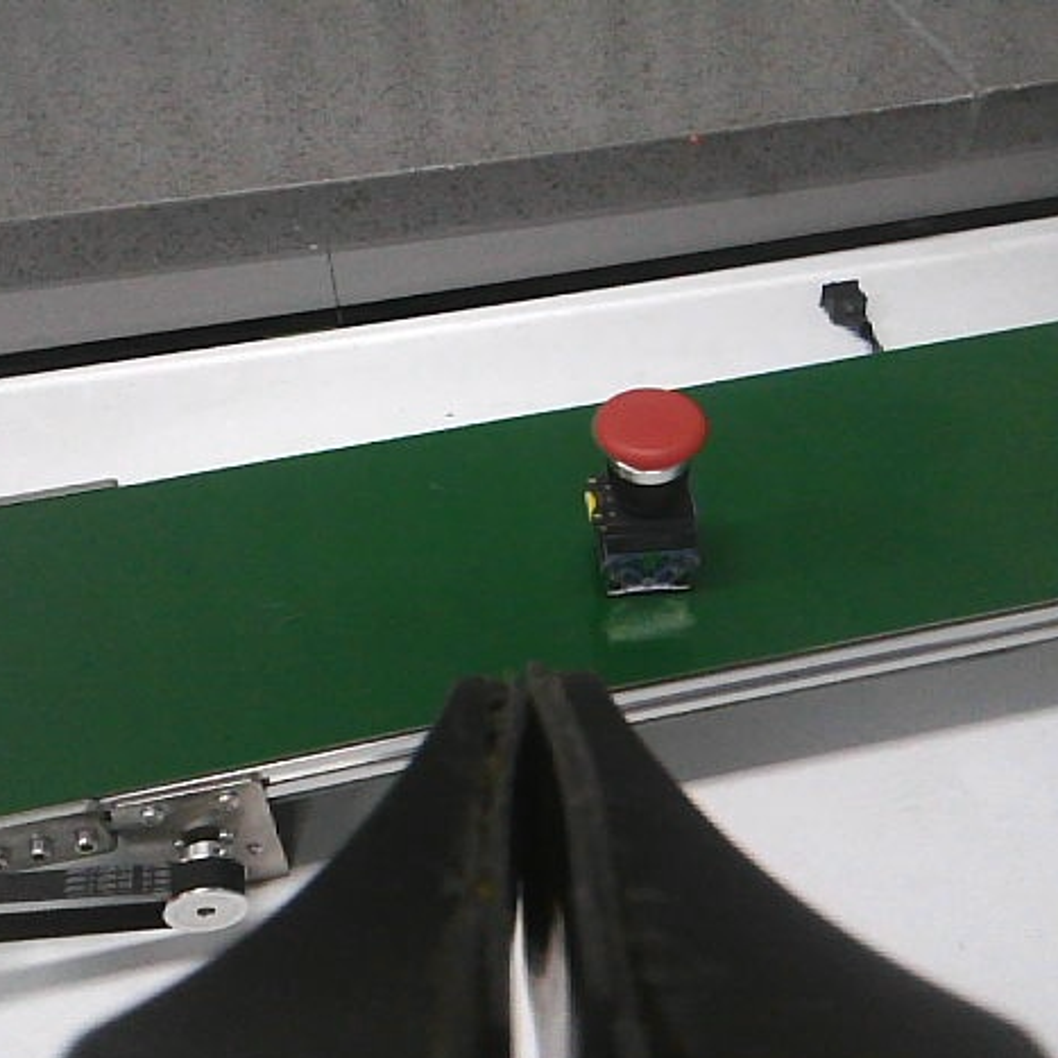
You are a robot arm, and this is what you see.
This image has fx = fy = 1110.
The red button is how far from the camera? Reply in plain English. Close to 37.0 cm.
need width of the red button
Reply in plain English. About 3.7 cm.
